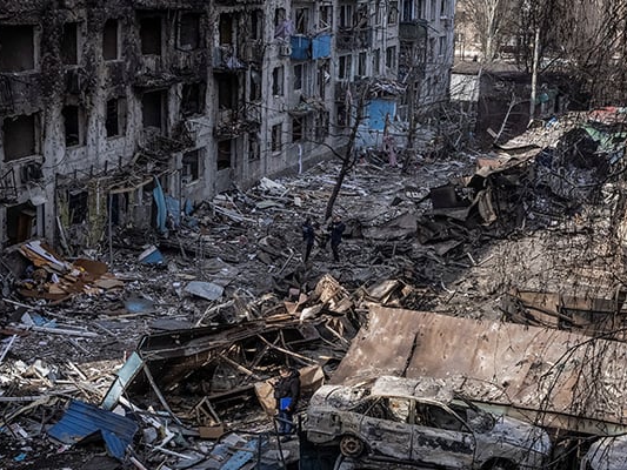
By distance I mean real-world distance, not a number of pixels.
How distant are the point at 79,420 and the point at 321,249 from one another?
53.0 ft

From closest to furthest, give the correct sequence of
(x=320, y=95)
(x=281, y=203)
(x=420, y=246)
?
(x=420, y=246), (x=281, y=203), (x=320, y=95)

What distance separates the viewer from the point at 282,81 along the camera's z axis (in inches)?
1815

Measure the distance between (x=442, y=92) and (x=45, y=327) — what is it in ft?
138

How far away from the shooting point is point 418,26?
58.5 meters

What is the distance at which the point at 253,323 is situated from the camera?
73.0 ft

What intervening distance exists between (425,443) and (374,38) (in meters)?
41.9

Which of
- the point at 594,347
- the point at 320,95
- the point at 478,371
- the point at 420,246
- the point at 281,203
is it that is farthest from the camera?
the point at 320,95

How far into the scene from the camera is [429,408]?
1558cm

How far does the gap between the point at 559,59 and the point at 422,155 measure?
4071 cm

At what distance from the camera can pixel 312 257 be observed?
3306 cm

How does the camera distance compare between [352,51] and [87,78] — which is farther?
[352,51]

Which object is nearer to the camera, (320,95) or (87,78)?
(87,78)

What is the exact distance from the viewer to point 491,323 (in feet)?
64.5

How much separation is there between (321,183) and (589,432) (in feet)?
116

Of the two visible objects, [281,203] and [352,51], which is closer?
[281,203]

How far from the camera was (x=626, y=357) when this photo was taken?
12250 mm

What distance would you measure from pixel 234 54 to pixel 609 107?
31762 millimetres

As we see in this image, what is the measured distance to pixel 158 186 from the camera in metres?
35.7

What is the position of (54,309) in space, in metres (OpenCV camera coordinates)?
(-6.84, 1.98, 27.12)

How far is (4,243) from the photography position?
30011 millimetres

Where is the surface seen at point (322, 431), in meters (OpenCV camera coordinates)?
(0.14, 2.98, 15.48)

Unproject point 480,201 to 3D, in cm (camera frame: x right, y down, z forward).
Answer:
(577, -116, 3531)
